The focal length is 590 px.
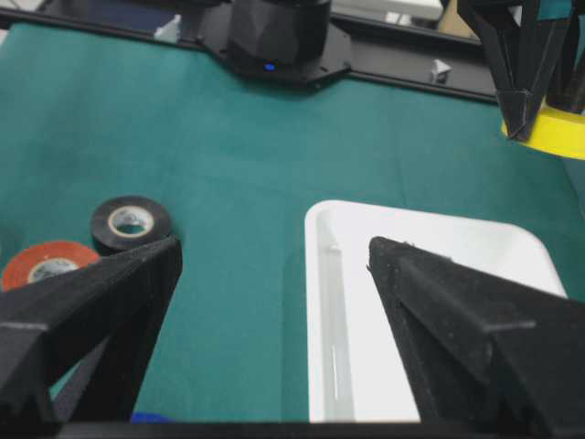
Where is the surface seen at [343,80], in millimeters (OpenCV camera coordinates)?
(65, -183, 739)

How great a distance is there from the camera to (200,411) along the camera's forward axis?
394 millimetres

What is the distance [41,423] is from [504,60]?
0.334 meters

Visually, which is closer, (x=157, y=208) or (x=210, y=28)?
(x=157, y=208)

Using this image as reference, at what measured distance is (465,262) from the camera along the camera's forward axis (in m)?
0.548

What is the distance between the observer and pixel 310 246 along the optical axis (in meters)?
0.471

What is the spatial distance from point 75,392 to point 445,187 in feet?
1.802

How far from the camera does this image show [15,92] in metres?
0.602

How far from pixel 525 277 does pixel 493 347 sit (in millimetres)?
476

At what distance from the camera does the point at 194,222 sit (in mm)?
517

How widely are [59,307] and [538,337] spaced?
0.074 metres

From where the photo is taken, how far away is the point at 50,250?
1.462ft

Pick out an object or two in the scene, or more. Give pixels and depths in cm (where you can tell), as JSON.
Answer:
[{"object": "black tape", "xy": [131, 222], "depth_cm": 49.6}, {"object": "yellow tape", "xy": [558, 133]}, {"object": "case", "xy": [315, 230], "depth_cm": 48.4}]

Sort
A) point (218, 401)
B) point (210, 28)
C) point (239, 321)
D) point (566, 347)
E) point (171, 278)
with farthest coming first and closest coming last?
point (210, 28)
point (239, 321)
point (218, 401)
point (171, 278)
point (566, 347)

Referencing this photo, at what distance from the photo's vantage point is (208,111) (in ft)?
2.100

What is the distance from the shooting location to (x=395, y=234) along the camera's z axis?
0.528 metres

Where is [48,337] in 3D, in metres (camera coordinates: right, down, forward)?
(-0.035, 0.016, 0.086)

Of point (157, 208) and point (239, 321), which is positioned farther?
point (157, 208)
